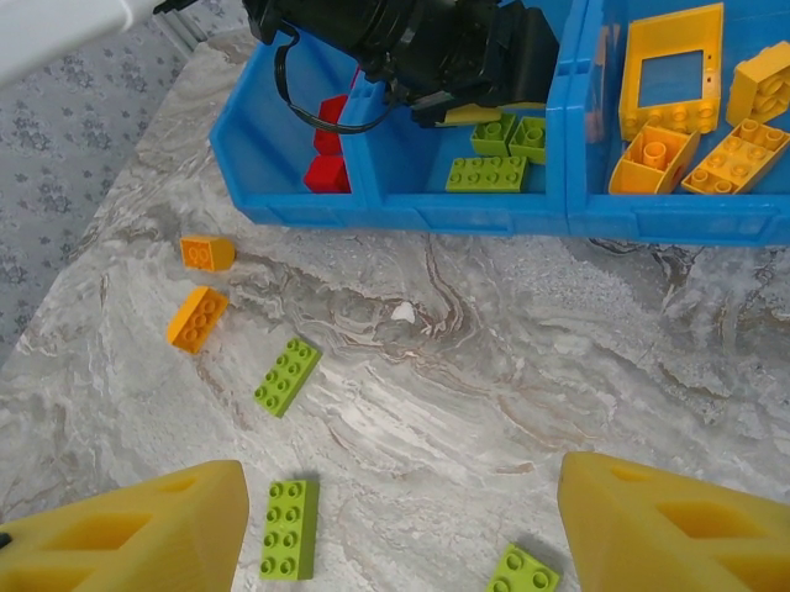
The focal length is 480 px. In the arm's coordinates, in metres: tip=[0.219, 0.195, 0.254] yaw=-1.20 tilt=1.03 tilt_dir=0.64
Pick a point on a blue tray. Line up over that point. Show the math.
Blue tray: at (753, 218)
Going straight down, the gripper lands at: (567, 543)
Error right in the image: about 0.138 m
Error up in the image: about 0.156 m
Image right, in the arm's axes = (cos(yaw), sin(yaw)) = (cos(-1.20), sin(-1.20)) = (0.362, -0.932)
Image up, in the arm's axes = (-sin(yaw), cos(yaw)) = (0.932, 0.362)
Move = error right * image right + error up * image up = 0.138 * (0.362, -0.932) + 0.156 * (0.932, 0.362) = (0.195, -0.072) m
Target = tip + move = (0.219, 0.195) + (0.195, -0.072) = (0.414, 0.123) m
Length of the move = sqrt(0.195^2 + (-0.072)^2) = 0.208 m
Lined up to begin with (within 0.02 m)? 0.208 >= 0.02, so no
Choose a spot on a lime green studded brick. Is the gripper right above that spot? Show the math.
Lime green studded brick: at (291, 512)
Going straight down, the gripper lands at: (567, 543)
Error right in the image: about -0.180 m
Error up in the image: about 0.025 m
Image right, in the arm's axes = (cos(yaw), sin(yaw)) = (cos(-1.20), sin(-1.20)) = (0.362, -0.932)
Image up, in the arm's axes = (-sin(yaw), cos(yaw)) = (0.932, 0.362)
Move = error right * image right + error up * image up = -0.180 * (0.362, -0.932) + 0.025 * (0.932, 0.362) = (-0.042, 0.177) m
Target = tip + move = (0.219, 0.195) + (-0.042, 0.177) = (0.177, 0.372) m
Length of the move = sqrt((-0.042)^2 + 0.177^2) = 0.182 m
Lined up (within 0.02 m)? 0.182 >= 0.02, so no
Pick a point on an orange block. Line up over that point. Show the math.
Orange block: at (204, 307)
Going straight down, the gripper lands at: (567, 543)
Error right in the image: about -0.297 m
Error up in the image: about 0.213 m
Image right, in the arm's axes = (cos(yaw), sin(yaw)) = (cos(-1.20), sin(-1.20)) = (0.362, -0.932)
Image up, in the arm's axes = (-sin(yaw), cos(yaw)) = (0.932, 0.362)
Move = error right * image right + error up * image up = -0.297 * (0.362, -0.932) + 0.213 * (0.932, 0.362) = (0.091, 0.354) m
Target = tip + move = (0.219, 0.195) + (0.091, 0.354) = (0.310, 0.549) m
Length of the move = sqrt(0.091^2 + 0.354^2) = 0.366 m
Lined up to begin with (within 0.02 m)? 0.366 >= 0.02, so no
